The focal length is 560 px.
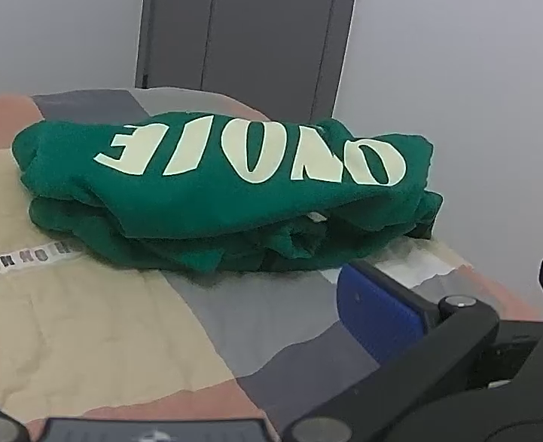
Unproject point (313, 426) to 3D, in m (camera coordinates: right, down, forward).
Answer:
(0.006, 0.026, 0.070)

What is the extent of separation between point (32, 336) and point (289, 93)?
120.3cm

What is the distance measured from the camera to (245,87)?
1668mm

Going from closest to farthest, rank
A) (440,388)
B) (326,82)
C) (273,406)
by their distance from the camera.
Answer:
(440,388)
(273,406)
(326,82)

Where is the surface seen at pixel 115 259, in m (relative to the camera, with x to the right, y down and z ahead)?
(-0.155, 0.040, 0.554)

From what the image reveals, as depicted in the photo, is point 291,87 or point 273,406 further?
point 291,87

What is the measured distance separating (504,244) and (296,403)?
32.50 inches

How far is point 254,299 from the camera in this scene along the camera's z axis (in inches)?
21.99

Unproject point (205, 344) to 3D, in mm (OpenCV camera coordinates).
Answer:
(-56, 110, 498)

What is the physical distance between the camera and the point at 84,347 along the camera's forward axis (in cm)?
46.0

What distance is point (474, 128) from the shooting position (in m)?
1.13

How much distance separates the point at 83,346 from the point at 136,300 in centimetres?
7.7

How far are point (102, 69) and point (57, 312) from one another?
1.73 m

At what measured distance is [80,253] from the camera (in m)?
0.56

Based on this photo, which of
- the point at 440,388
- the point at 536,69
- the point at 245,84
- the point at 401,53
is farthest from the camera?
the point at 245,84

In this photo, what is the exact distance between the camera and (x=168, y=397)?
43.6 cm

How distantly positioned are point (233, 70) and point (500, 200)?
36.73 inches

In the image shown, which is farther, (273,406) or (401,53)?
(401,53)

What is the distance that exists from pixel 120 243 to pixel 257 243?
138mm

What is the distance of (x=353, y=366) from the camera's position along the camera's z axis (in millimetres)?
507

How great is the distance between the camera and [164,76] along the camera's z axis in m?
2.00

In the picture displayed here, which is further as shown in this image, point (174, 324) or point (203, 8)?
point (203, 8)

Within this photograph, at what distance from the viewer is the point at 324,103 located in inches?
56.77
